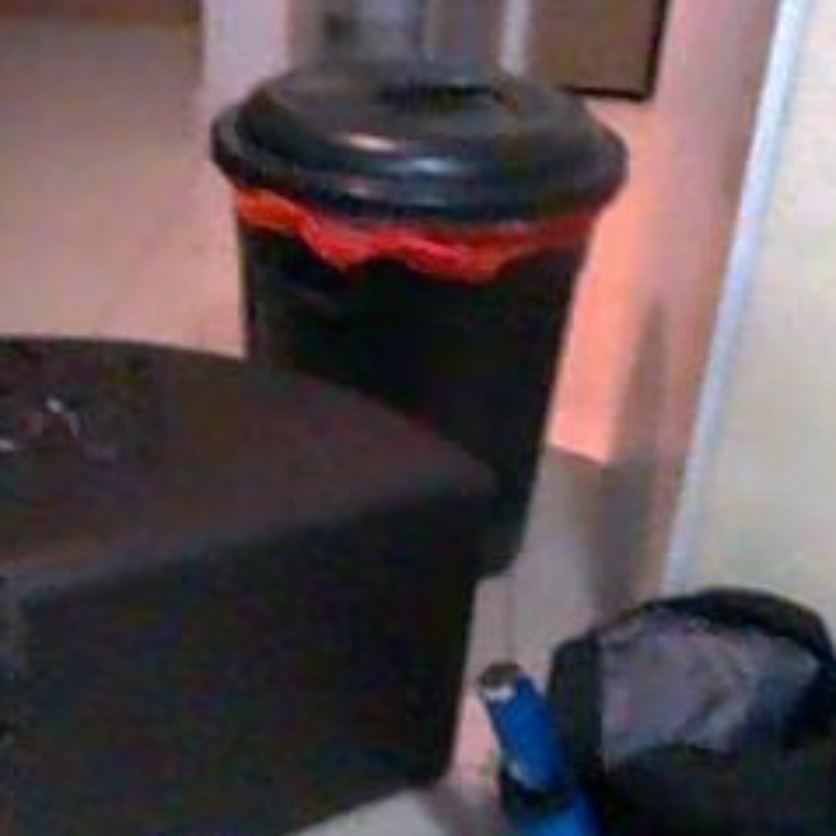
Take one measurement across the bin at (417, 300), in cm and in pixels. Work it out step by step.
Real span: about 27.2 cm
Edges: (241, 251), (561, 341)
Apparent span = sqrt((561 - 241)^2 + (341 - 251)^2) = 332 px
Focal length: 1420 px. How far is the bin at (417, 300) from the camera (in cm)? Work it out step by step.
Depth = focal length * real span / apparent span = 1420 * 27.2 / 332 = 116.3 cm
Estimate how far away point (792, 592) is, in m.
1.047
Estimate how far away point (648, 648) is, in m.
0.931
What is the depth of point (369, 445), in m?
0.938
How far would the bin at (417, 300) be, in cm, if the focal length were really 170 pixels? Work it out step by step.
Depth = focal length * real span / apparent span = 170 * 27.2 / 332 = 13.9 cm
